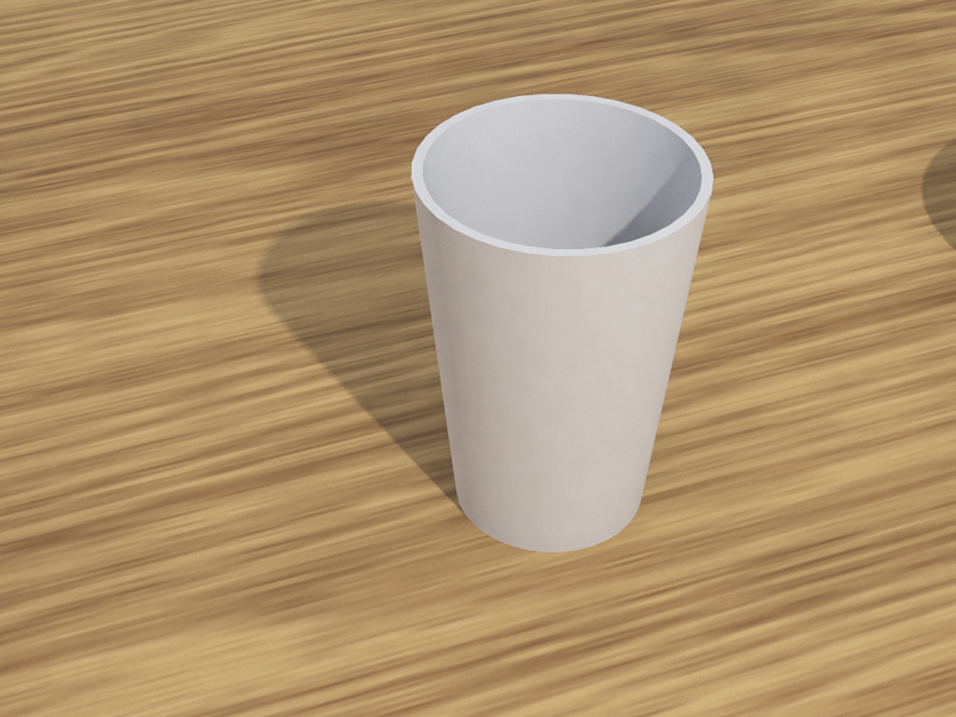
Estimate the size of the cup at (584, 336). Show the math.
Physical size ≈ 13.1 cm
Endpoints: (550, 94), (613, 535)
Size in pixels = √((613 − 550)² + (535 − 94)²) = 445 px
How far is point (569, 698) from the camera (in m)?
0.51
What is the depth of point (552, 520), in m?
0.54
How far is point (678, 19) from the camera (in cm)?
81.4
